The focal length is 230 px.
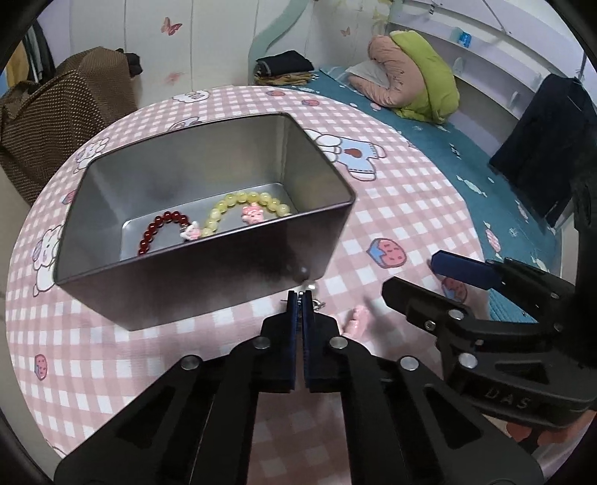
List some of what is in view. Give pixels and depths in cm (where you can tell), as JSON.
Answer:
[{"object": "dark red bead bracelet", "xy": [159, 231]}, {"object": "silver chain bracelet", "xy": [316, 303]}, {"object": "pink charm", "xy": [358, 320], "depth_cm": 12.3}, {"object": "pink checked tablecloth", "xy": [391, 209], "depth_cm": 19.2}, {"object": "yellow bead bracelet", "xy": [243, 203]}, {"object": "pearl bead", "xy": [309, 286]}]

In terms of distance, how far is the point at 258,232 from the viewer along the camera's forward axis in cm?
8.3

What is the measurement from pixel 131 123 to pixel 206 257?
13.59 inches

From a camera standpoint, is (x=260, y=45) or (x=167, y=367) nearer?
(x=167, y=367)

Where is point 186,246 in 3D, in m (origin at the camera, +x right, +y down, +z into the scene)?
(-0.039, 0.002, 0.072)

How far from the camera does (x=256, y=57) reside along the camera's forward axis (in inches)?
42.90

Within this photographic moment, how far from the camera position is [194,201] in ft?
0.556

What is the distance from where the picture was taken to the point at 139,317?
3.84 inches

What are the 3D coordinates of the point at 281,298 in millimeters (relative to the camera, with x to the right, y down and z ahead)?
(-10, 35, 136)

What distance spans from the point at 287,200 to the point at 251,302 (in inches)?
3.39

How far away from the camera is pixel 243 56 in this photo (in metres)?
1.073

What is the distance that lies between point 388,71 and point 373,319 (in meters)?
1.441

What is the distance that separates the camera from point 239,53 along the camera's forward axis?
104.0 cm

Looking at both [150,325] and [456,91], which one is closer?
[150,325]

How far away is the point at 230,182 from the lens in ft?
0.561

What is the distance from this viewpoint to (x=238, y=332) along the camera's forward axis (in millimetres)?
120

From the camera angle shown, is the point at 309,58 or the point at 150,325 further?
the point at 309,58

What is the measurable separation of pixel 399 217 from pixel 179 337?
0.625ft
